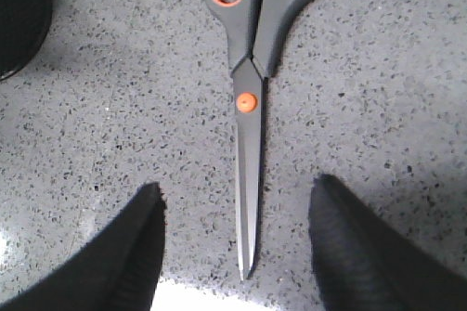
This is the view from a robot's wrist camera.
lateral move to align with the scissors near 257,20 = 1.1 centimetres to the right.
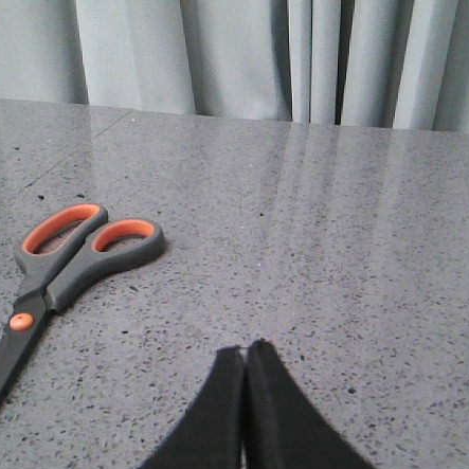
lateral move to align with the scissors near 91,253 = 8.5 centimetres to the left.
